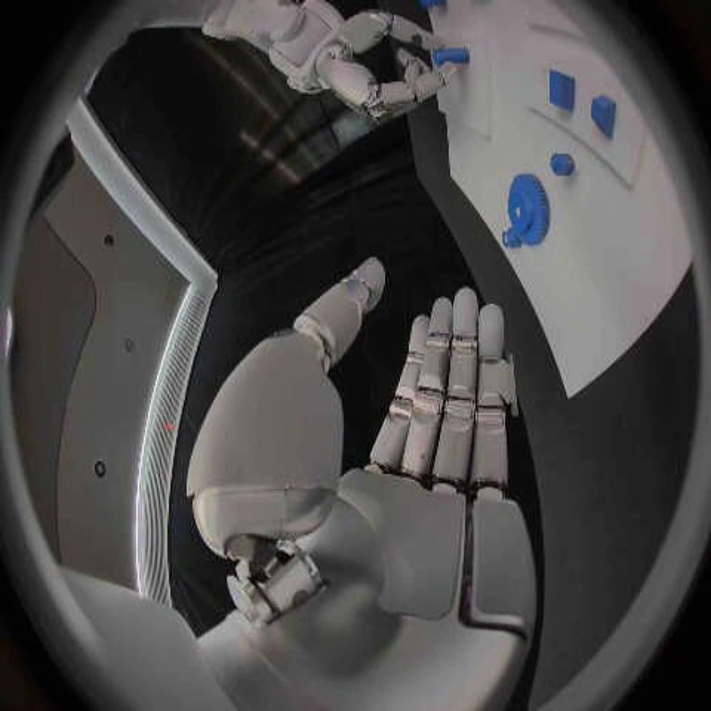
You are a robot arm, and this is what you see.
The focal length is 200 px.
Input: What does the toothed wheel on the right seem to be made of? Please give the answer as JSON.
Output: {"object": "toothed wheel", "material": "plastic"}
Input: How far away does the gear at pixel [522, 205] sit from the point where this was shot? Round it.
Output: 0.13 m.
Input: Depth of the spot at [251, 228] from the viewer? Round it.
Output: 1.38 m.
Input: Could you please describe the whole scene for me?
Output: A pale robotic hand with jointed fingers is held open in the foreground, and another robotic hand is visible at the top. On the right, several blue parts, including a toothed wheel, rest on a white surface. The view is rounded and dark at the corners, with black material in the middle and a lit strip on the left.
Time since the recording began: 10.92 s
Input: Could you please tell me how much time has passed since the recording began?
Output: 10.92 s have passed since the recording began.
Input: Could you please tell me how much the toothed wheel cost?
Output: I'm sorry, but the photo doesn't show its price, so I can't tell.
